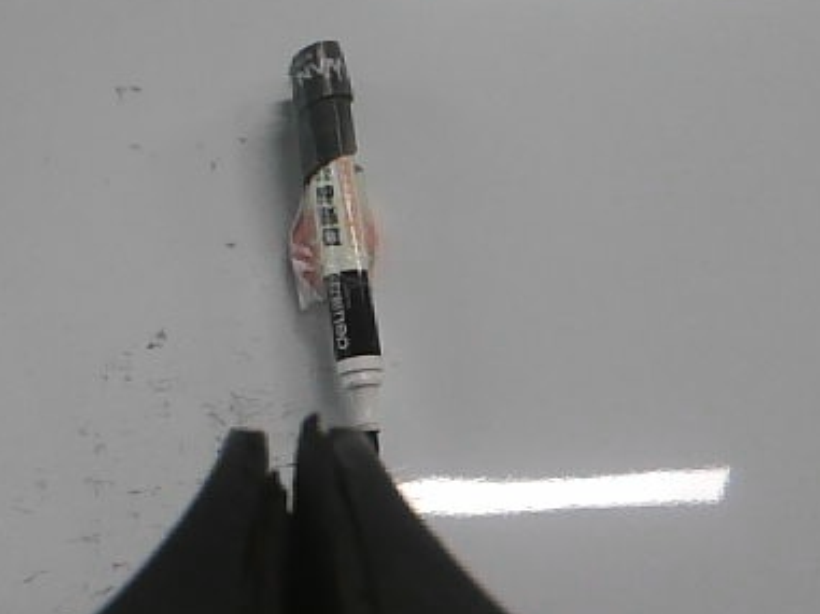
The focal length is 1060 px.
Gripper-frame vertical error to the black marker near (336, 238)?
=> Shift 3.7 cm down.
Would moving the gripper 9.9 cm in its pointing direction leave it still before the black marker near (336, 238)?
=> yes
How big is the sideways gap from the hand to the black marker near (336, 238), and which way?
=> 1.5 cm right, approximately.
